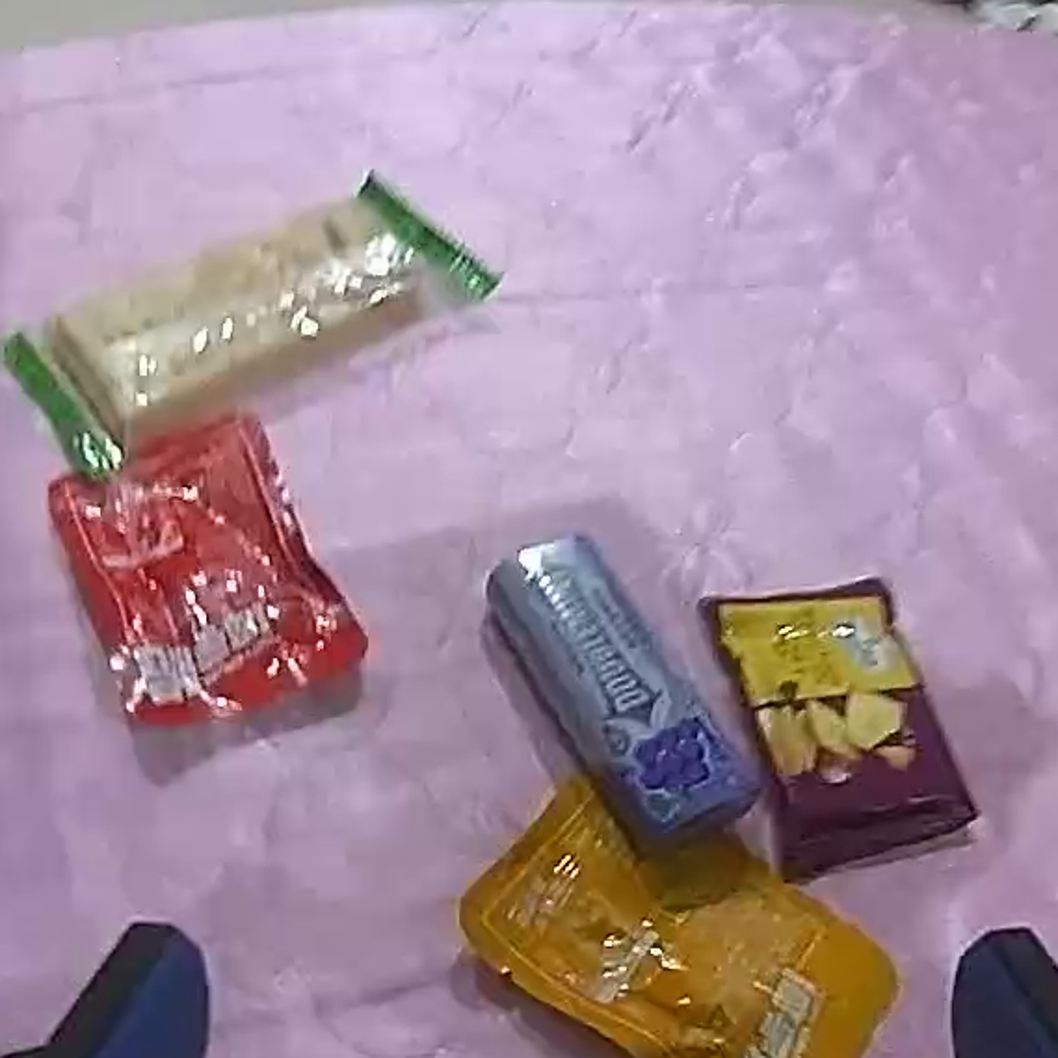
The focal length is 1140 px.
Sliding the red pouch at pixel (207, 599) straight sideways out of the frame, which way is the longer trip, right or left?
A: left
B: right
B

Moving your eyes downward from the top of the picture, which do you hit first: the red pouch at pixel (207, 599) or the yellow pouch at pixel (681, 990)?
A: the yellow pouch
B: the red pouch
B

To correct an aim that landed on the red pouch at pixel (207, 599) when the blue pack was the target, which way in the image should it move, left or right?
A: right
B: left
A

